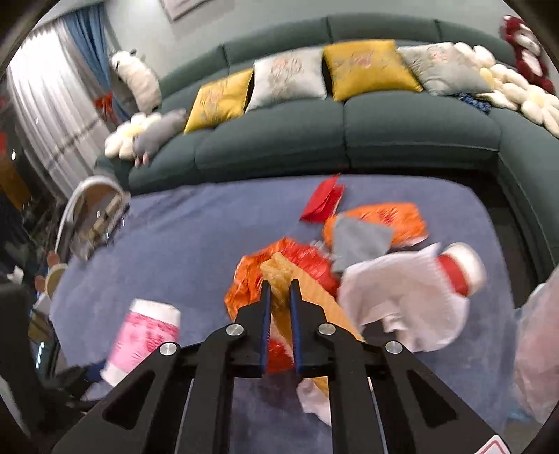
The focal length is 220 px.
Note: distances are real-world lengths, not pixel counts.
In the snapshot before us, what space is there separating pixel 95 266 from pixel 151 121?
1354mm

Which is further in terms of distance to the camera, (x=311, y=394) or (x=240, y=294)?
(x=240, y=294)

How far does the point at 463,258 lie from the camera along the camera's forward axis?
6.28 inches

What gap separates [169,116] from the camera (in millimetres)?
1159

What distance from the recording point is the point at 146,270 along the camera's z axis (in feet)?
1.253

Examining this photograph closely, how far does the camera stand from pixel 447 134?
21.77 inches

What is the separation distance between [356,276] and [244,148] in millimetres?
818

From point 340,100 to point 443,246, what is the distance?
2.905 feet

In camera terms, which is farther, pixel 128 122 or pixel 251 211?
pixel 128 122

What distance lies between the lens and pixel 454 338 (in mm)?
138

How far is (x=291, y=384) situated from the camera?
193mm

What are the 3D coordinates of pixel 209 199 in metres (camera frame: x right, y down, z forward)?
(-0.165, -0.080, 0.474)

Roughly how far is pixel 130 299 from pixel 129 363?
29.1cm

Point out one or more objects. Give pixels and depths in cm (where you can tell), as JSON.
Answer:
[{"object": "yellow-orange wrapper", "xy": [280, 276]}, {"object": "dark green sofa", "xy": [349, 140], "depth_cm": 71.7}, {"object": "white tissue", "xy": [402, 300], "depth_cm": 17.1}, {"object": "translucent plastic bag", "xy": [538, 349]}, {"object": "red packet", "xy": [321, 203], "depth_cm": 32.4}, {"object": "orange-red foil bag", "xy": [300, 262]}]

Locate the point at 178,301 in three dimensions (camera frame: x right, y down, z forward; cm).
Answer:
(-16.6, 10.8, 30.9)

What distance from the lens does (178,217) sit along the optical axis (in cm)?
47.0

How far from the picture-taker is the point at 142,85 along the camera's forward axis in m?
1.278

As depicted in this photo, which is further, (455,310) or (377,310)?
(377,310)
